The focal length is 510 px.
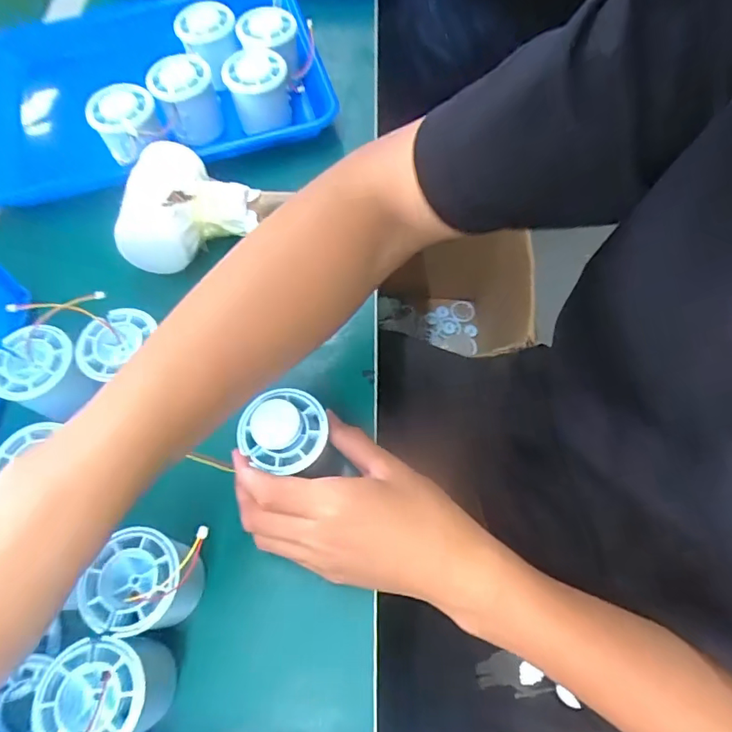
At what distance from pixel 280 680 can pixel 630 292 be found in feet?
0.979

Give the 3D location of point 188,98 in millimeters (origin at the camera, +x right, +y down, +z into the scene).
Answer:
(-157, -238, 450)

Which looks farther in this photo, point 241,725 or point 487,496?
point 487,496

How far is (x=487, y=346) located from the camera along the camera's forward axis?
1.185 m

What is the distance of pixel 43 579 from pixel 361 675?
187 millimetres

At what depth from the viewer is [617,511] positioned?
35.4 centimetres

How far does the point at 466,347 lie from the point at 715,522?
2.957ft

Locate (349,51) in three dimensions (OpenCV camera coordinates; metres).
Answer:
(-0.017, -0.331, 0.533)

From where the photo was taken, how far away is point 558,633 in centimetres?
27.4

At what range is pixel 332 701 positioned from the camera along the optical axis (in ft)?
0.966

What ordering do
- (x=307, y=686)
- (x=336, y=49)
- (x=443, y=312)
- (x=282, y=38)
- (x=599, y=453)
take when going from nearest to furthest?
(x=307, y=686) < (x=599, y=453) < (x=282, y=38) < (x=336, y=49) < (x=443, y=312)

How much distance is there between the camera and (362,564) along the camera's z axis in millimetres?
287

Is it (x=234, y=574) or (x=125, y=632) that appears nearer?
(x=125, y=632)

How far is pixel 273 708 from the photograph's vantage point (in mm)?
298

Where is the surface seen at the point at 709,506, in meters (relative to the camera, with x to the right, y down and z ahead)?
(0.189, 0.077, 0.279)

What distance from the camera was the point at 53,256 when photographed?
501mm

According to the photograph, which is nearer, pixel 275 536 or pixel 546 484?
pixel 275 536

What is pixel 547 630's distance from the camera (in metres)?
0.276

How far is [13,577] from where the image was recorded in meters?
0.195

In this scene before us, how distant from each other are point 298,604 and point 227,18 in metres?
0.517

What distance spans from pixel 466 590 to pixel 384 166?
230 millimetres

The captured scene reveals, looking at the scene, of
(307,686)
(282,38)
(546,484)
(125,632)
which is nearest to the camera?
(125,632)

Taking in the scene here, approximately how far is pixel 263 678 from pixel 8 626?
158mm
